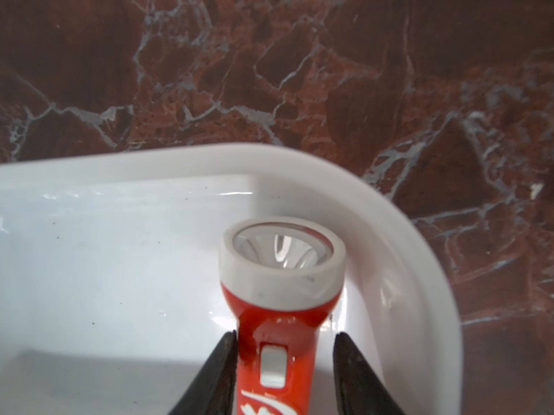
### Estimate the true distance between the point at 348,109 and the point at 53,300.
About 20.2 cm

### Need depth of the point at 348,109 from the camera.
About 10.3 cm

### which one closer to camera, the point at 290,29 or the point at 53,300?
The point at 290,29

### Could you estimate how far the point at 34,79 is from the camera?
About 12.3 cm

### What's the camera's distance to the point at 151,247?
About 12.9 cm

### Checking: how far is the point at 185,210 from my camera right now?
About 11.9 cm

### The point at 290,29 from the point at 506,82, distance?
About 9.0 cm

